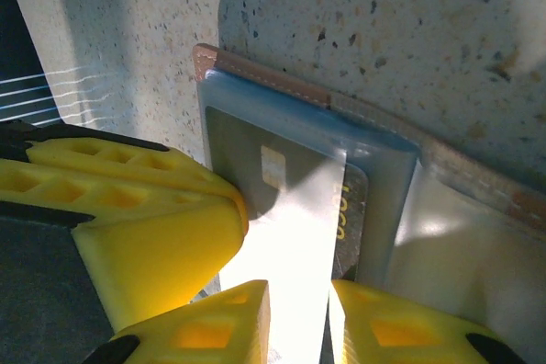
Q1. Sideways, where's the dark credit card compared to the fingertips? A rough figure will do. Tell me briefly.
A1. For the dark credit card: 12 millimeters to the right.

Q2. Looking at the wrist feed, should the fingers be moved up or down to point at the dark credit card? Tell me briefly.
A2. Up, in the image.

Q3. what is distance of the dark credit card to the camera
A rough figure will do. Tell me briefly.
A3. About 83 millimeters from the camera.

